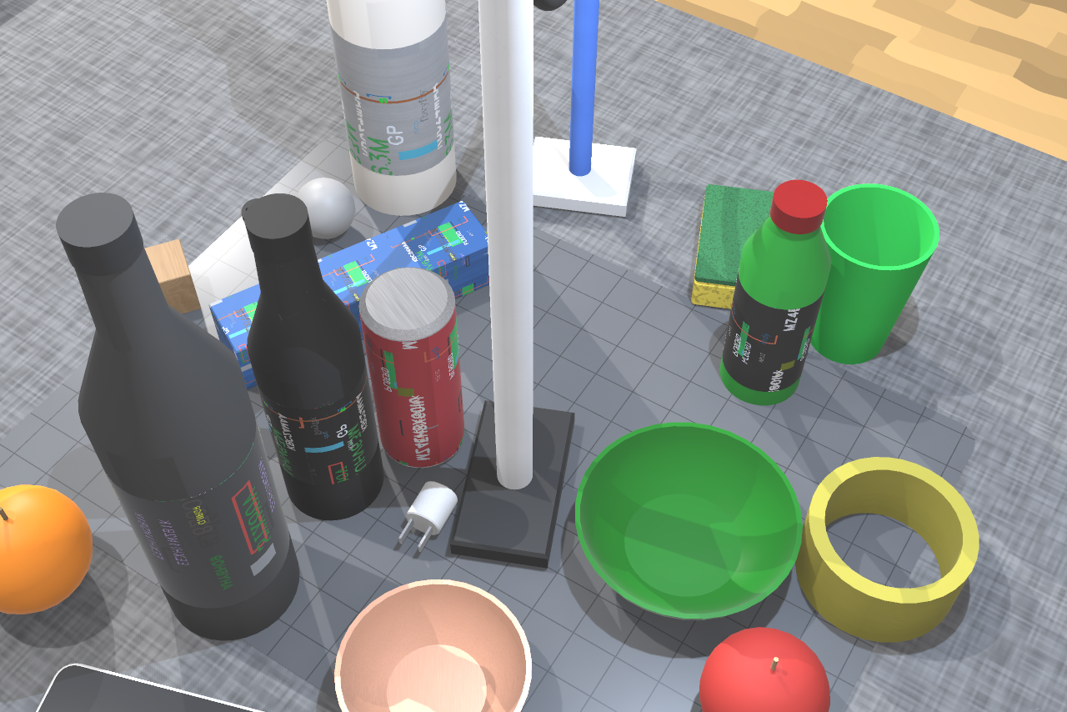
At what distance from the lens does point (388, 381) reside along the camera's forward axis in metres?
0.722

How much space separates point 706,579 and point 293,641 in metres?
0.239

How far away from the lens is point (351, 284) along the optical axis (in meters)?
0.831

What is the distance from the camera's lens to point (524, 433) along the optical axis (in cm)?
72.2

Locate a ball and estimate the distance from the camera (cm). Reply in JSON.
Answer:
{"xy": [328, 207], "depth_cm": 87.9}

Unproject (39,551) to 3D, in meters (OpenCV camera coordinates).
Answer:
(-0.267, 0.106, 0.690)

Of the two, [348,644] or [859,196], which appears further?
[859,196]

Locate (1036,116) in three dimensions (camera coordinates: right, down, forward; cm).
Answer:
(75.4, -35.9, 191.3)

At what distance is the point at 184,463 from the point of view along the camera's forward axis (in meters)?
0.582

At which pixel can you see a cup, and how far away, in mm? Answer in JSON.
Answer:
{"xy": [863, 287], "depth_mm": 771}

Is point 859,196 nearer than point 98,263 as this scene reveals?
No

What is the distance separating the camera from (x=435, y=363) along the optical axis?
711mm

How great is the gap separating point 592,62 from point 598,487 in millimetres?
289

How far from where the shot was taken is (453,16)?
1069 mm

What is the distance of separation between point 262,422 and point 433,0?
0.287 m

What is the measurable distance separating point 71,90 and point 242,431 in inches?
20.72

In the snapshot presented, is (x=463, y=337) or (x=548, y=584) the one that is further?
(x=463, y=337)

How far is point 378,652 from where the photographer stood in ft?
2.307

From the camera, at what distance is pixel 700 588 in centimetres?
73.7
